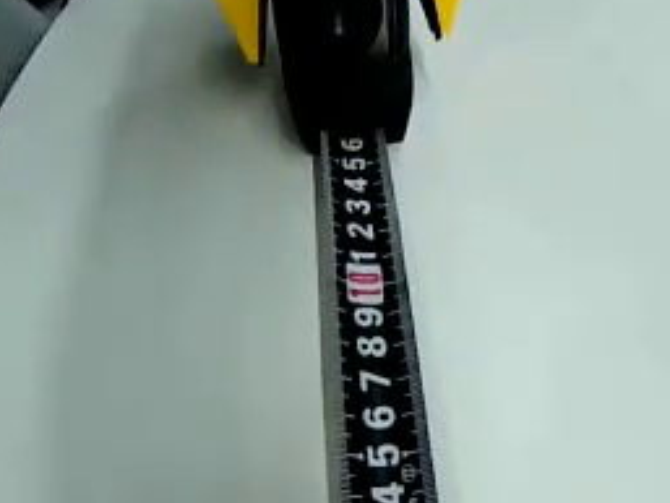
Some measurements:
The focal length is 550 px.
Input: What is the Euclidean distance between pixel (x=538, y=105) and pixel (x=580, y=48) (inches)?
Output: 2.2
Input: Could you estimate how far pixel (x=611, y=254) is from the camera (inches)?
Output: 6.3
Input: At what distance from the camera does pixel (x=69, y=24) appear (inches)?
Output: 12.7
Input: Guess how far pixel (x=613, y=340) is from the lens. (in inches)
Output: 5.6
